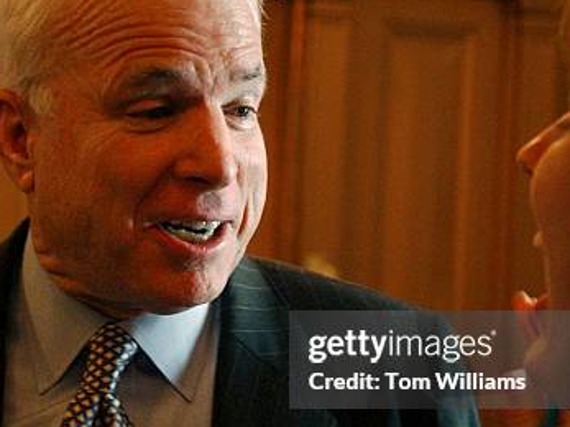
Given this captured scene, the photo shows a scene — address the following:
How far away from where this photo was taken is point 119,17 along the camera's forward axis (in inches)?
32.1

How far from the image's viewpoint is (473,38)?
1.00 meters

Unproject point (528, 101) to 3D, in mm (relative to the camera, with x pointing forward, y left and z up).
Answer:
(932, -188, 87)

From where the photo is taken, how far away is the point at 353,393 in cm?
86

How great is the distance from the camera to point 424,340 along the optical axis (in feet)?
2.98

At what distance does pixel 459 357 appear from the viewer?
0.91 meters

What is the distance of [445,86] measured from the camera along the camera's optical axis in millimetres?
994

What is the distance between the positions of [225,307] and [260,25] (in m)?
0.21

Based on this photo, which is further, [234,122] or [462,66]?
[462,66]

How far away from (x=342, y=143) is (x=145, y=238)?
248 millimetres

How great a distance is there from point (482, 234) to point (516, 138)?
82 mm

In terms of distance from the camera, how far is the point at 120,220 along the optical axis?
32.1 inches

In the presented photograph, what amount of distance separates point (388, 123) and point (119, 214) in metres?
0.28

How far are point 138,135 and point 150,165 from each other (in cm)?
2

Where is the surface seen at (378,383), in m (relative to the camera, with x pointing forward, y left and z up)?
(0.86, -0.07, -0.12)

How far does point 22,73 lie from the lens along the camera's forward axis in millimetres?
870

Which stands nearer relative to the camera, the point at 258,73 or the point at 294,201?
the point at 258,73

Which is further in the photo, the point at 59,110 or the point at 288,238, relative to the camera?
the point at 288,238

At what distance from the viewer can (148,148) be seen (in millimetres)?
798

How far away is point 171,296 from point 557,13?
0.39m

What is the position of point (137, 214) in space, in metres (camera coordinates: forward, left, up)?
(0.81, 0.10, 0.00)
